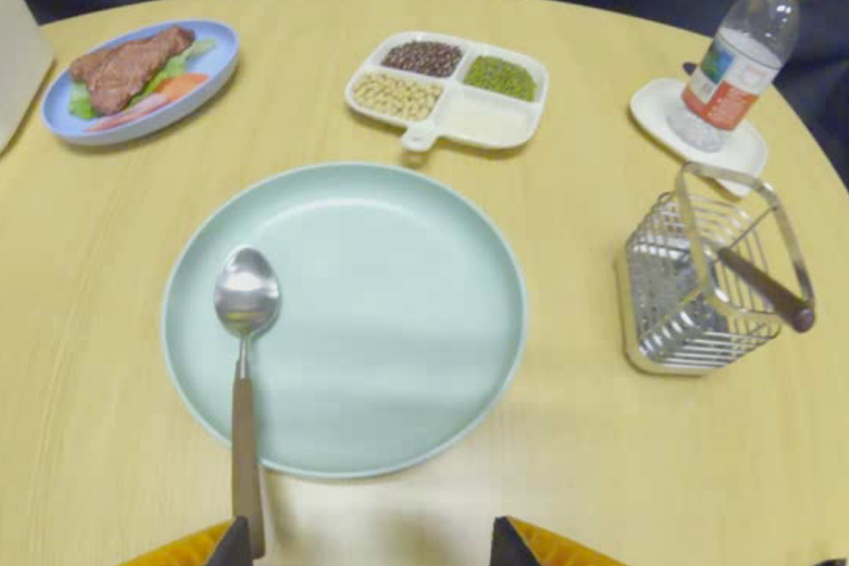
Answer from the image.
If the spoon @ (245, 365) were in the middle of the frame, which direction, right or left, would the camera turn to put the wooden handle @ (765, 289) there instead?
right
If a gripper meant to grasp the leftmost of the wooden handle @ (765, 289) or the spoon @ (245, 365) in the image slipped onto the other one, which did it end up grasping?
the wooden handle
